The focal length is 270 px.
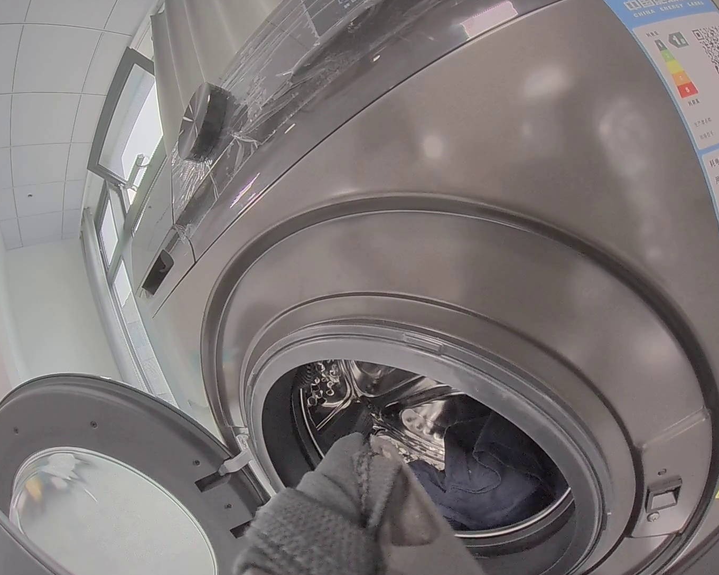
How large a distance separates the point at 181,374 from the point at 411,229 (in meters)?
0.362

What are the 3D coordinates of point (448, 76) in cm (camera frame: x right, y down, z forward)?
(3.7, -8.7, 9.3)

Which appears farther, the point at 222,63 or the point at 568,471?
the point at 222,63

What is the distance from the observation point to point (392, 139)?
0.113 m

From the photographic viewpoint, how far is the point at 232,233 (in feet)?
0.601

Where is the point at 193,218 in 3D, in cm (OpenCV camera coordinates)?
(-13.6, -5.8, 20.1)

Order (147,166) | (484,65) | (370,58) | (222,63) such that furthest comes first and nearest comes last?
1. (147,166)
2. (222,63)
3. (370,58)
4. (484,65)

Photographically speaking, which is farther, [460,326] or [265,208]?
[265,208]

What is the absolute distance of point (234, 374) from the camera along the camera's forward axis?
25.0 centimetres

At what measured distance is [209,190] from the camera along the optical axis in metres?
0.180

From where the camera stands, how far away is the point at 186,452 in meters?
0.244

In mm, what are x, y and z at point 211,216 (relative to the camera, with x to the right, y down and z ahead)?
(-112, -55, 190)

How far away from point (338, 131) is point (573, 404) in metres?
0.175

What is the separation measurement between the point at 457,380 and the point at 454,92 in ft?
0.429

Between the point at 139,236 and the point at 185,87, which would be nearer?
the point at 139,236

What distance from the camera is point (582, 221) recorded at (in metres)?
0.085

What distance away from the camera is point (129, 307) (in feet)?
8.222

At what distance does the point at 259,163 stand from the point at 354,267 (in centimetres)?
8.7

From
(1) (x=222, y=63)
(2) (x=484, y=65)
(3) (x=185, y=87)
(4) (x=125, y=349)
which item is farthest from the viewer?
(4) (x=125, y=349)

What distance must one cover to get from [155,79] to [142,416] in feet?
5.988

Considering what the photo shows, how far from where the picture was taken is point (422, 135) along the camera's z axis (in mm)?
106

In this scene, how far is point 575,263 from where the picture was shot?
0.093 meters

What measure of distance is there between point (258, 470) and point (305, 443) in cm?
6.9
